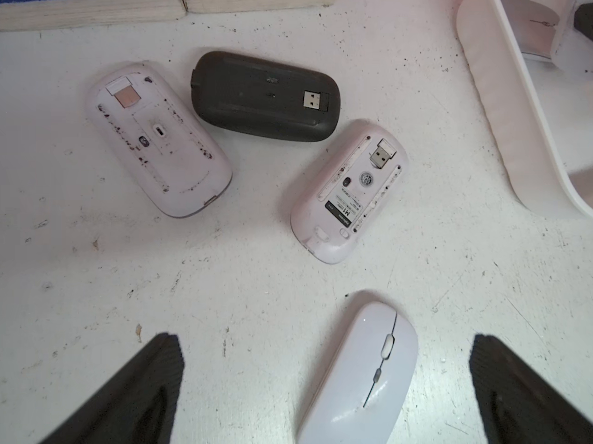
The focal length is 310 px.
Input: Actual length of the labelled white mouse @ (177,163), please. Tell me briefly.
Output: I make the labelled white mouse @ (177,163) about 110 millimeters.
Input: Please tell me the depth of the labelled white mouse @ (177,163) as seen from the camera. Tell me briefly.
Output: Somewhere near 211 millimeters.
